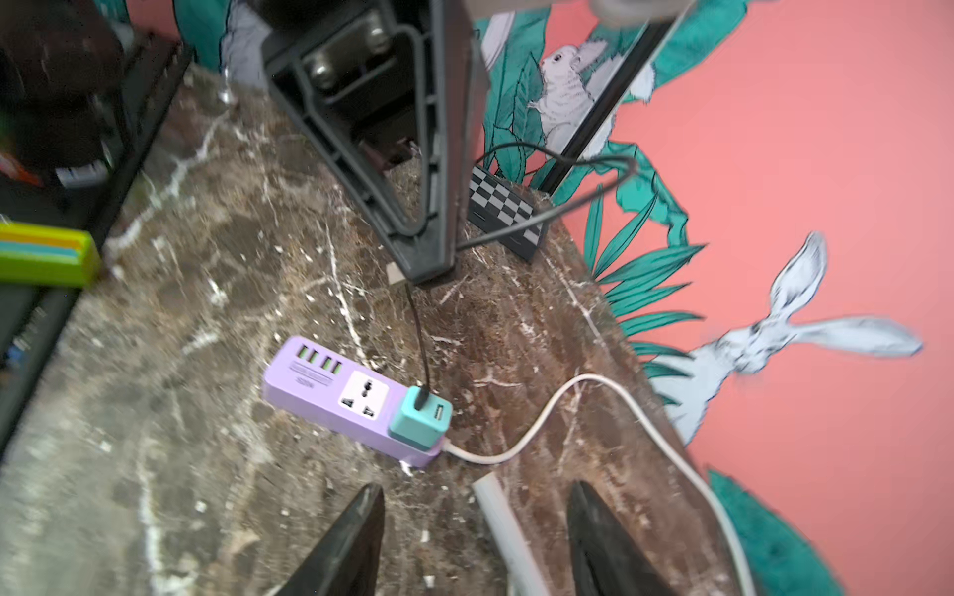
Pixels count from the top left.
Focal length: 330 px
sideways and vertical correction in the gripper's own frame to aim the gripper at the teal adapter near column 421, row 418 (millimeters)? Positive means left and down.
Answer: 41, 98
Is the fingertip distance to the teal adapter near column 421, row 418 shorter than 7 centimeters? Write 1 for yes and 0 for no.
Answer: 0
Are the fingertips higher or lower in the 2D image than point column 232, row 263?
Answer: lower
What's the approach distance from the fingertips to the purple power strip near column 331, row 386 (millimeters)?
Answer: 162
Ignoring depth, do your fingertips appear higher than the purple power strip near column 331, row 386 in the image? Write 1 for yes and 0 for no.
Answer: 0
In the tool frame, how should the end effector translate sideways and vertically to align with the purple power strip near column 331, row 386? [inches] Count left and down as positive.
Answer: 4.8, 3.7
